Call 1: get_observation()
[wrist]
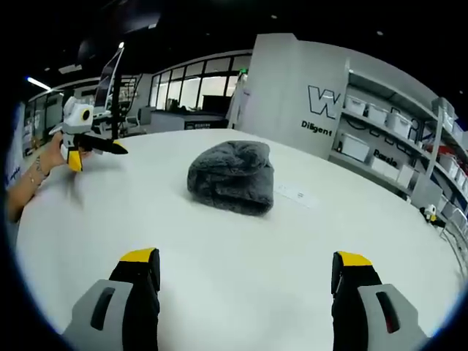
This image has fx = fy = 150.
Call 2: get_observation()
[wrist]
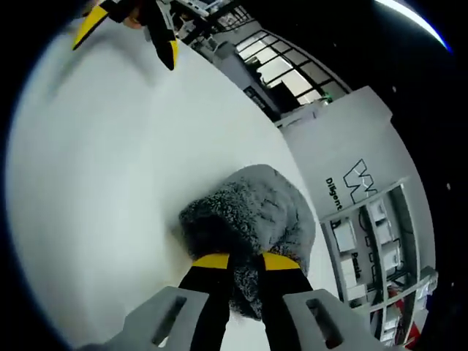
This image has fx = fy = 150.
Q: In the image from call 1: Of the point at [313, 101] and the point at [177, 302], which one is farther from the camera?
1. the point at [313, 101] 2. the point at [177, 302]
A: 1
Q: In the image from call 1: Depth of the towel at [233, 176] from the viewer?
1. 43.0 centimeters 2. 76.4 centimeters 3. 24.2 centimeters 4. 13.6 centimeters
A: 3
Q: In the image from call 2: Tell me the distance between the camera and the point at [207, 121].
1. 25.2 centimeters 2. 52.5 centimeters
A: 1
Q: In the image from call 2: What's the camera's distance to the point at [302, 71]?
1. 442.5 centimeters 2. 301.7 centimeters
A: 2
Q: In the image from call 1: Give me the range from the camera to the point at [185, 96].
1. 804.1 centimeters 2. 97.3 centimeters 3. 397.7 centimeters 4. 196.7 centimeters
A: 3
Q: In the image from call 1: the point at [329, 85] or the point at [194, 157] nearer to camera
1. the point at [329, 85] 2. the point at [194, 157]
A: 2
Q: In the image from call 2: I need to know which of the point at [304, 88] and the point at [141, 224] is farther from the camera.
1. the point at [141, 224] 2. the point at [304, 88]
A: 2
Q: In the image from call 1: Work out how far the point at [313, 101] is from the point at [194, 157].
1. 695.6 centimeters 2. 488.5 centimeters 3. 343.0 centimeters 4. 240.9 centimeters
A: 4
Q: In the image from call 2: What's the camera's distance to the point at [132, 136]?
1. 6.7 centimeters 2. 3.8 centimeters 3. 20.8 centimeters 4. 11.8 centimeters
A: 4
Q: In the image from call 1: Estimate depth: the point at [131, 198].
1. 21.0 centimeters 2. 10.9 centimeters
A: 1
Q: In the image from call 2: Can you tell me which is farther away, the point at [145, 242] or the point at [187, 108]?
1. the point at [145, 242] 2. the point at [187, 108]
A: 2
